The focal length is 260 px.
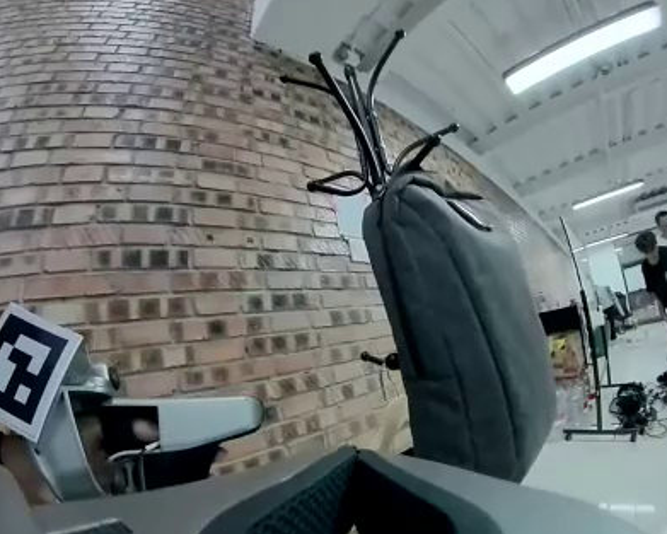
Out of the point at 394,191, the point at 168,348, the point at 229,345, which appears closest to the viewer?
the point at 394,191

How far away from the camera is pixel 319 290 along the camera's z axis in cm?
80.5

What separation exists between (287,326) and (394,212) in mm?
522

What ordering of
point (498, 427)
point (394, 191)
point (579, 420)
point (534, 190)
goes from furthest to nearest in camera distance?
point (534, 190)
point (579, 420)
point (394, 191)
point (498, 427)

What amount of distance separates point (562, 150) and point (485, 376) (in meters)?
3.569

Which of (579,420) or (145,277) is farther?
(579,420)

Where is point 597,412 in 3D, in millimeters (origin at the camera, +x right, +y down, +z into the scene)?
(2037, 1016, 1168)

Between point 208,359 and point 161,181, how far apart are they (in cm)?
49.7

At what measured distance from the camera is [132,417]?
4.57 inches

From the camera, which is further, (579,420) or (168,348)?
(579,420)

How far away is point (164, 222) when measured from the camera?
2.071 feet

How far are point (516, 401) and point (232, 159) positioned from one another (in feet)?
3.035

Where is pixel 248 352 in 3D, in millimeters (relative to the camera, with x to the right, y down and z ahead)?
(-221, 210, 622)

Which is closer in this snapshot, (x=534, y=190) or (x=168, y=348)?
(x=168, y=348)

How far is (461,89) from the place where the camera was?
1.838m

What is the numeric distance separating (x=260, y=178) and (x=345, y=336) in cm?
58.0

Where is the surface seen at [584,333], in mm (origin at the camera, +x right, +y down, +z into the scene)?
(2352, 513, 1717)

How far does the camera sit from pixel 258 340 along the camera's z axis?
2.121 ft

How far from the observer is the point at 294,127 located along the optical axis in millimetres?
1013

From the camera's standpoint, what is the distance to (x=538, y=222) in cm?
322.2

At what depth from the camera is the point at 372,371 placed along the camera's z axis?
80.1 cm

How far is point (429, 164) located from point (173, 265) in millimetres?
1506

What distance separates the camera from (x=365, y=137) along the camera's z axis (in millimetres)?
464
